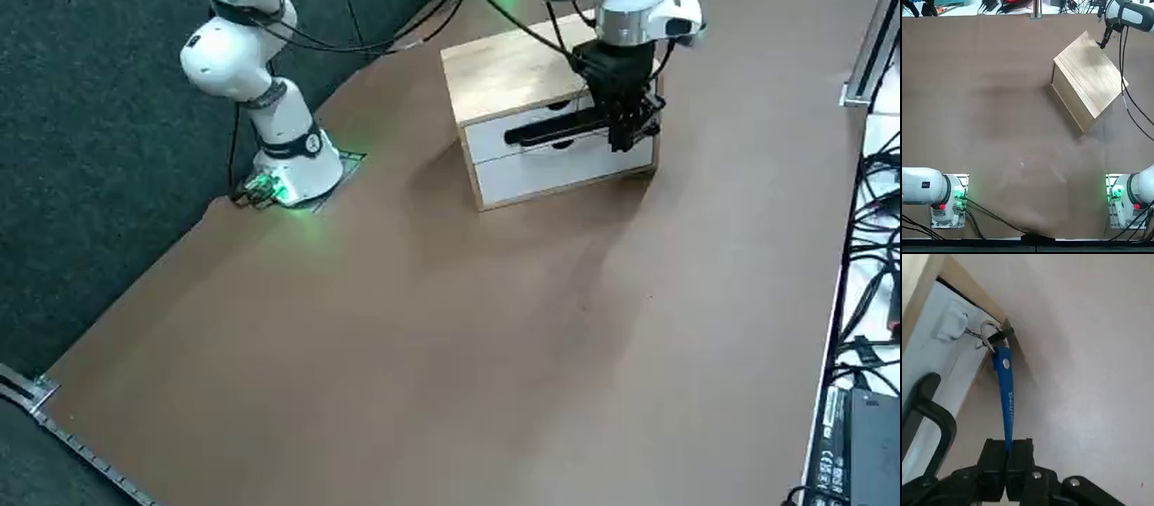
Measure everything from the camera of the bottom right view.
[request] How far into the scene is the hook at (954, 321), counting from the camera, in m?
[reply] It's roughly 0.135 metres from the lens.
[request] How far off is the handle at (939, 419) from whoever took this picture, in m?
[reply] Around 0.145 metres.
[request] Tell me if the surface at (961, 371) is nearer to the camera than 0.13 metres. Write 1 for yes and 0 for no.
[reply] 0
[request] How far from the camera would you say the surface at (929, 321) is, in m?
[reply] About 0.116 metres from the camera.
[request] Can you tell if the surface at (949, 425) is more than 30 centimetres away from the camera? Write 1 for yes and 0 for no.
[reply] 0
